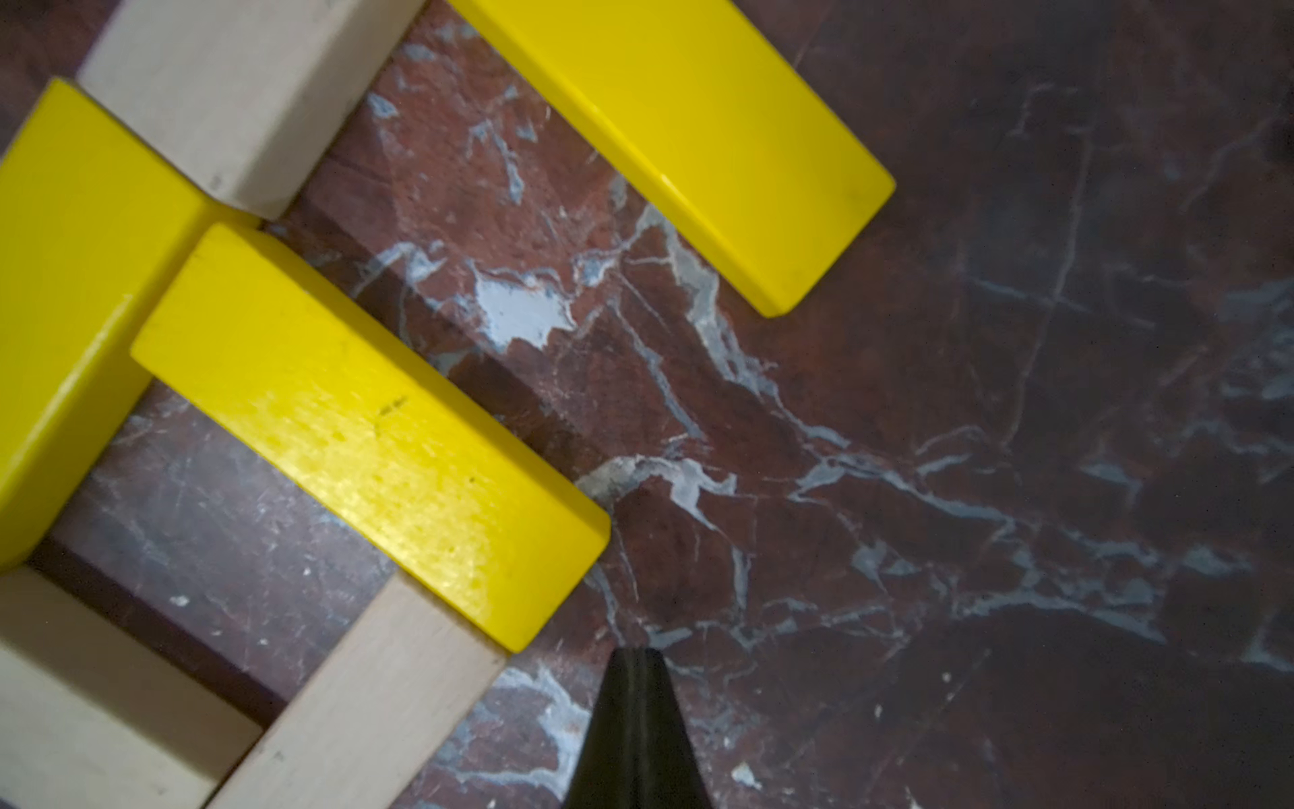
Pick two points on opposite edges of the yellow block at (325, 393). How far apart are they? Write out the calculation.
Physical span ≈ 9.0 cm
Opposite edges: (177, 277), (573, 586)
Span in the image = √((573 - 177)² + (586 - 277)²) = 502 px
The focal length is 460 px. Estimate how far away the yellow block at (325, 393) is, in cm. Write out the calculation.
Distance = focal length × physical span / span in the image = 460 × 9.0 / 502 = 8.2 cm
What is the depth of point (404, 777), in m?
0.10
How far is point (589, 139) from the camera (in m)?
0.09
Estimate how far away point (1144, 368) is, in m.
0.10
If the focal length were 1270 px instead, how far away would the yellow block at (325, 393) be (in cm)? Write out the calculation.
Distance = focal length × physical span / span in the image = 1270 × 9.0 / 502 = 22.8 cm
